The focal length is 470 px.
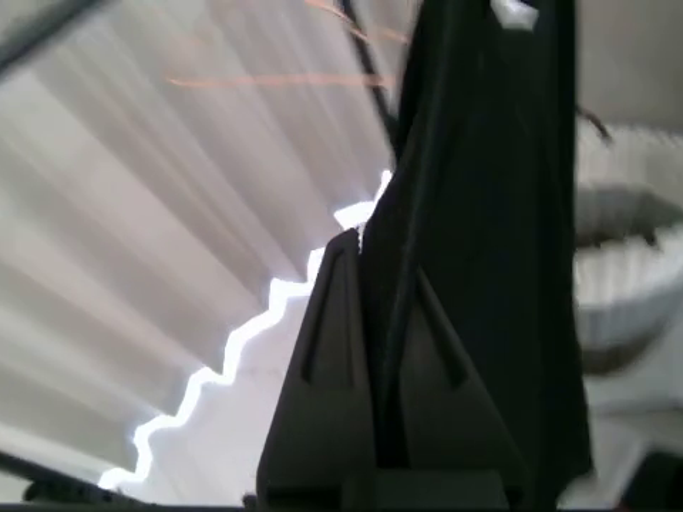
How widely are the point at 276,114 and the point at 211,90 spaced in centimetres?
20.2

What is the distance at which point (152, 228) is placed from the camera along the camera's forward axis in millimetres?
1112

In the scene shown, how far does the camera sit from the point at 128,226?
106.9 centimetres

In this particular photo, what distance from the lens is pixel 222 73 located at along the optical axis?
3.561 feet

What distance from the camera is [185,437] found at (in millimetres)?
1354

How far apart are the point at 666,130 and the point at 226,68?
1.33 metres

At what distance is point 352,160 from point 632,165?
30.59 inches

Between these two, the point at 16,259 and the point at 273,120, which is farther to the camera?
the point at 273,120

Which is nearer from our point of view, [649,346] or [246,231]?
[649,346]

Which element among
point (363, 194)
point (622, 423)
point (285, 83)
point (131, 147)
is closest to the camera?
point (622, 423)

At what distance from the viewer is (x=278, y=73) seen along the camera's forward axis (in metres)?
1.19

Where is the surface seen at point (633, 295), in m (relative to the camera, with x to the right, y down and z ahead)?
(0.520, 0.070, 0.844)

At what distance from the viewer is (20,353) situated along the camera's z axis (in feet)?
3.28

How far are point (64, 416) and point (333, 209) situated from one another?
0.95m

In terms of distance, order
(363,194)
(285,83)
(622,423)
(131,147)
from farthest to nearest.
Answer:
(363,194), (285,83), (131,147), (622,423)

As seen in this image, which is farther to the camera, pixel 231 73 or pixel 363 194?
pixel 363 194

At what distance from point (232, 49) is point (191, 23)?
11.4cm

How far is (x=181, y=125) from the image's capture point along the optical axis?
106.5 centimetres

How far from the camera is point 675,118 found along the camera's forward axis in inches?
56.25

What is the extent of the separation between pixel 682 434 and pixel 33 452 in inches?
53.48

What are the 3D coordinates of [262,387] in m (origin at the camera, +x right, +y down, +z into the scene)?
(-0.240, 0.396, 1.383)

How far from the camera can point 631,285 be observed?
0.82 metres

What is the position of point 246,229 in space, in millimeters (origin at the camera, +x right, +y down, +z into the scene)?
(-271, -74, 1308)
